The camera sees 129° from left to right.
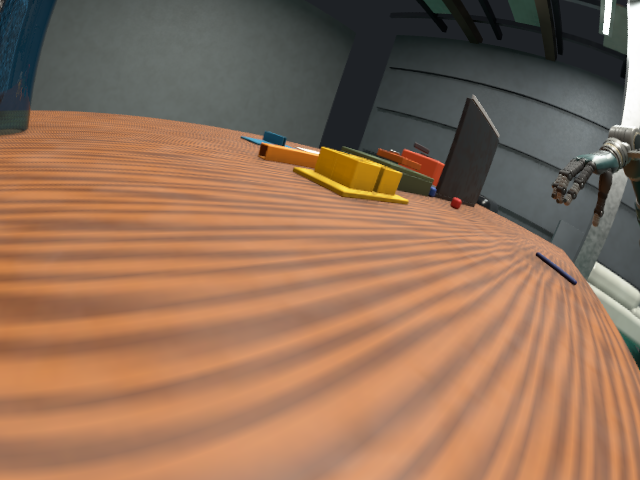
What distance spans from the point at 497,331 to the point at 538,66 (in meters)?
7.397

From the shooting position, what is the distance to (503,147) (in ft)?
16.775

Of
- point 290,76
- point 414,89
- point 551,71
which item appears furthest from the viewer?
point 290,76

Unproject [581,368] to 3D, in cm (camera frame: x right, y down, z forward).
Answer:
(16.2, 8.0, 10.9)

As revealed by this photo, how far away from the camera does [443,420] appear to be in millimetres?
68

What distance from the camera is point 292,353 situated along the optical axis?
81mm

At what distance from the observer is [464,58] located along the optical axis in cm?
541.4

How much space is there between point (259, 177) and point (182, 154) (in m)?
0.103

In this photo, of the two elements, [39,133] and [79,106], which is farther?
[79,106]

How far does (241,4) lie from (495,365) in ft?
27.287

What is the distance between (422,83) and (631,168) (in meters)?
7.512

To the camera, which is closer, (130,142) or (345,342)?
(345,342)

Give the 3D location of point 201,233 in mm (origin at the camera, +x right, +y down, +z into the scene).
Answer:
(-59, -3, 133)

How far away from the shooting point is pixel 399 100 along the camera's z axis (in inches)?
271.75

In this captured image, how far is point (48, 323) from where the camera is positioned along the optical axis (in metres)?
0.051

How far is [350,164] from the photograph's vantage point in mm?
338

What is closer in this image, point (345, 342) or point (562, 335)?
point (345, 342)

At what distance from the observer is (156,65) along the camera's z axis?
4.950 m

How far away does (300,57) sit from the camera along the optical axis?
7.254 metres

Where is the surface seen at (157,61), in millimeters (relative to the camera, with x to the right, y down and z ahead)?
(-3782, -4154, 4912)

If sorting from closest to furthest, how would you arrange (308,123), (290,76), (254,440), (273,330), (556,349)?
(254,440)
(273,330)
(556,349)
(290,76)
(308,123)

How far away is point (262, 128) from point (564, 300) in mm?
8439

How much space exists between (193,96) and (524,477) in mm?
7670
